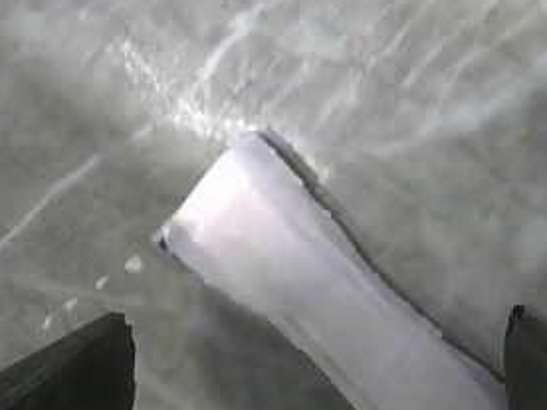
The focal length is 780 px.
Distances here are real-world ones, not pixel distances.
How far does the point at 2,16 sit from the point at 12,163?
0.032 meters

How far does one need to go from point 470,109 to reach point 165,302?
0.079 metres

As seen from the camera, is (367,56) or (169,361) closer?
(367,56)

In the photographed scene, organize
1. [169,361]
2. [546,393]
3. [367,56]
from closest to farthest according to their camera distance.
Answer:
[546,393]
[367,56]
[169,361]

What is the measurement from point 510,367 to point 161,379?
0.080 m

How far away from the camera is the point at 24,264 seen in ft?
0.614

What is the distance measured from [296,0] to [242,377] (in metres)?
0.080

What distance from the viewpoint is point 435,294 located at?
0.151 m

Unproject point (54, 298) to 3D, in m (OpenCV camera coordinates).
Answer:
(-0.051, 0.022, 0.186)

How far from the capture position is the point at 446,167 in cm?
14.5

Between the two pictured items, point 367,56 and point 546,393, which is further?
point 367,56

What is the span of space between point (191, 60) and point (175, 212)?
0.106 feet

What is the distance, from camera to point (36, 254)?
18.5 cm

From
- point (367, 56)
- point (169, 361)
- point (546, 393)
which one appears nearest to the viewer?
point (546, 393)

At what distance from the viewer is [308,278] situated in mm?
156

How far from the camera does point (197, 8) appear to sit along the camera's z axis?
6.23 inches

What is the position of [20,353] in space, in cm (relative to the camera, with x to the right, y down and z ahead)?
(-6.1, 3.6, 19.3)

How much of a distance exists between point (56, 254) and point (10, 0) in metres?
0.056

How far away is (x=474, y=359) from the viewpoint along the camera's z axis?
0.494 ft

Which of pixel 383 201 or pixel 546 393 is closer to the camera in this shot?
pixel 546 393

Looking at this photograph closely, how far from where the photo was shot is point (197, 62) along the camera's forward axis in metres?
0.161

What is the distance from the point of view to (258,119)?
15.8 centimetres

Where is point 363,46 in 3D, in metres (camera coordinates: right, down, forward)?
(0.017, -0.030, 0.147)
